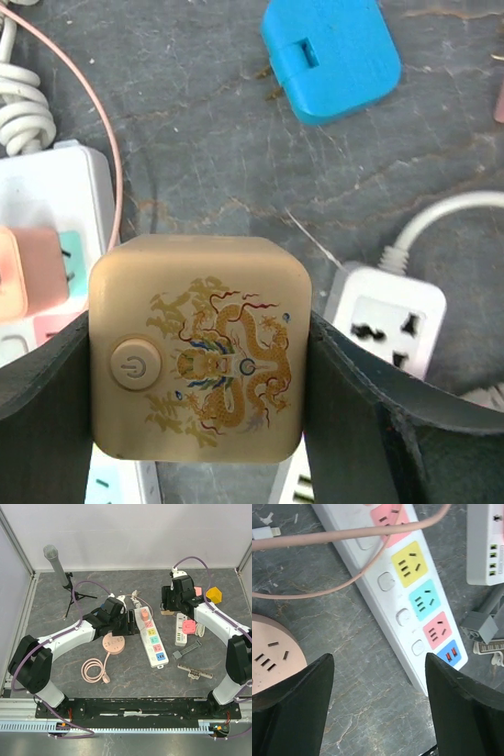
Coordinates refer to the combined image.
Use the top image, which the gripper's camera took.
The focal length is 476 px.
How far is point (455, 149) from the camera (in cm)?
24.6
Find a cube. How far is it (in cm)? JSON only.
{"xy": [201, 346], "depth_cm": 11.7}
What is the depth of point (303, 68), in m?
0.23
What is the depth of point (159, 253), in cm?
11.7
